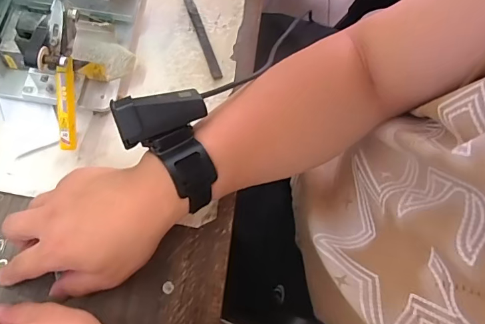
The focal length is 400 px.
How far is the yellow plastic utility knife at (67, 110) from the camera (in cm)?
36.9
